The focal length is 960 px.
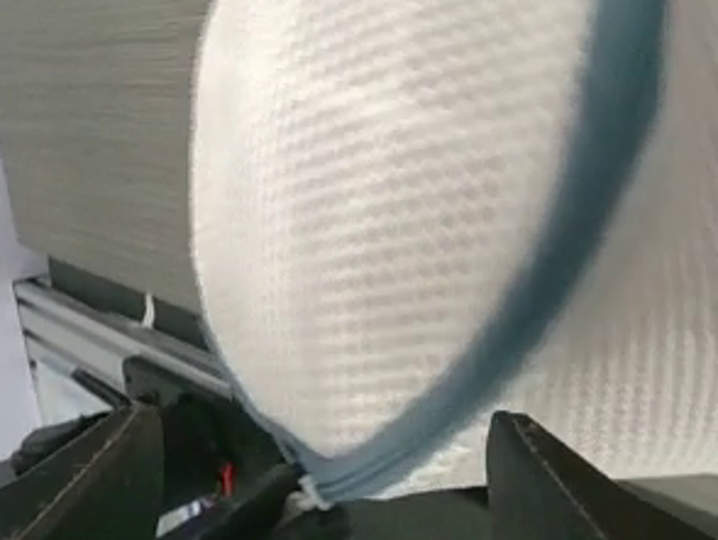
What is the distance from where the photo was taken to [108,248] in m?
0.652

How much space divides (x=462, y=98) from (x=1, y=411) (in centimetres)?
74.0

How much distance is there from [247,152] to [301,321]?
0.130ft

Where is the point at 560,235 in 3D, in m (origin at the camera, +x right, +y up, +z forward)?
(0.034, 0.006, 0.163)

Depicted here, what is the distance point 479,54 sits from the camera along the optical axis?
6.64 inches

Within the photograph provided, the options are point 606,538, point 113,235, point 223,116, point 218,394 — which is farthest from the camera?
point 113,235

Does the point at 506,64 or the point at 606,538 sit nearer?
the point at 606,538

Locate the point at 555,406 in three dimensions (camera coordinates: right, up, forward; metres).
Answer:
(0.037, -0.026, 0.181)

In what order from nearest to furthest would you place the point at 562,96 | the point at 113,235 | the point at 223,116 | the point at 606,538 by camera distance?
the point at 606,538, the point at 562,96, the point at 223,116, the point at 113,235

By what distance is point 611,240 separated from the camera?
0.552 feet

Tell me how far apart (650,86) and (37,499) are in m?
0.116

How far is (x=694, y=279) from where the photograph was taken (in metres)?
0.179

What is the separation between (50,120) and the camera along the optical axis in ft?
2.188

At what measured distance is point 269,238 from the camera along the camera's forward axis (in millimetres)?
203

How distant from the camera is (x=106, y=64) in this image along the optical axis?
22.93 inches

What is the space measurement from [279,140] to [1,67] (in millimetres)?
586

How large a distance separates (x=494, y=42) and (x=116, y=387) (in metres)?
0.576

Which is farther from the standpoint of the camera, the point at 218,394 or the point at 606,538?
the point at 218,394

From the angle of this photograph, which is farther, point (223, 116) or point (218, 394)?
point (218, 394)

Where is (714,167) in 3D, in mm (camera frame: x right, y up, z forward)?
(64, 18, 175)

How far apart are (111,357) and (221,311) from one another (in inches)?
19.15

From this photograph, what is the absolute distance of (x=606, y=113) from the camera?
16.0 cm

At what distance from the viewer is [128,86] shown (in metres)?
0.568
